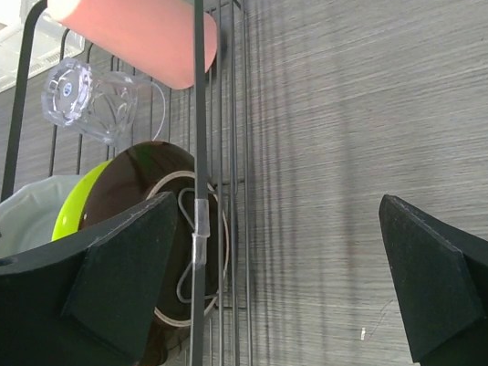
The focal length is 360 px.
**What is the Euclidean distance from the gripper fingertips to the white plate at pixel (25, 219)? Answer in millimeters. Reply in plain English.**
From the fingertips, the distance to the white plate at pixel (25, 219) comes to 276 mm.

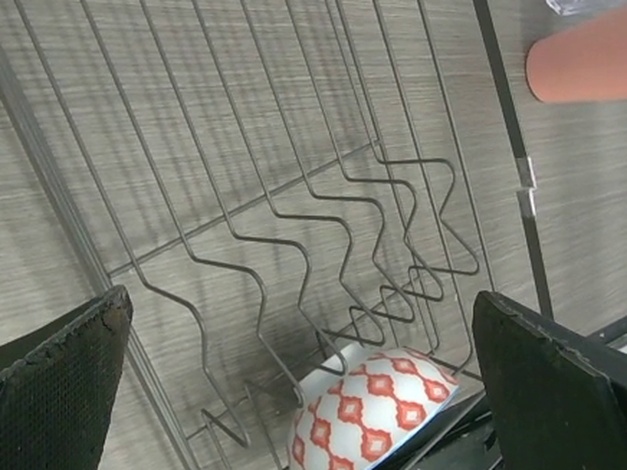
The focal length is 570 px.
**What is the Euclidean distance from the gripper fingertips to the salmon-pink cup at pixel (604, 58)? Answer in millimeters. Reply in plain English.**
From the fingertips, the distance to the salmon-pink cup at pixel (604, 58) comes to 427 mm.

